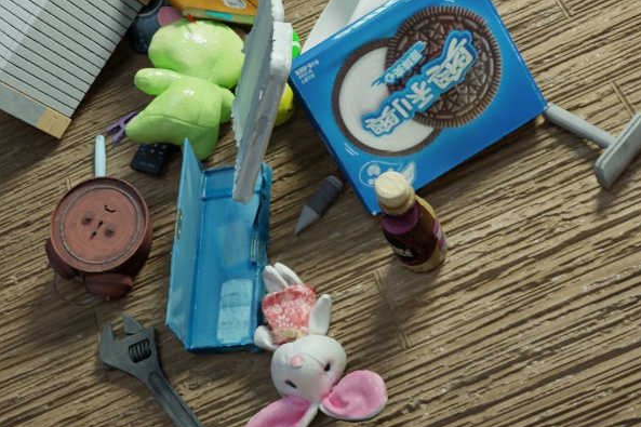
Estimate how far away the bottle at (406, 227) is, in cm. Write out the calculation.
Edge pixels: (386, 171), (429, 271)
Real size ~ 11.4 cm
Size in the image = sqrt((429 - 386)**2 + (271 - 171)**2) = 109 px
Focal length ~ 990 px
Depth = focal length * real size / size in the image = 990 * 11.4 / 109 = 103.5 cm
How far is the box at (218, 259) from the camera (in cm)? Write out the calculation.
Edge pixels: (229, 165), (209, 351)
Real size ~ 21.4 cm
Size in the image = sqrt((229 - 209)**2 + (351 - 165)**2) = 187 px
Depth = focal length * real size / size in the image = 990 * 21.4 / 187 = 113.3 cm
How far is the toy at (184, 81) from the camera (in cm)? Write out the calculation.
Edge pixels: (201, 20), (173, 145)
Real size ~ 16.1 cm
Size in the image = sqrt((201 - 173)**2 + (145 - 20)**2) = 128 px
Depth = focal length * real size / size in the image = 990 * 16.1 / 128 = 124.5 cm
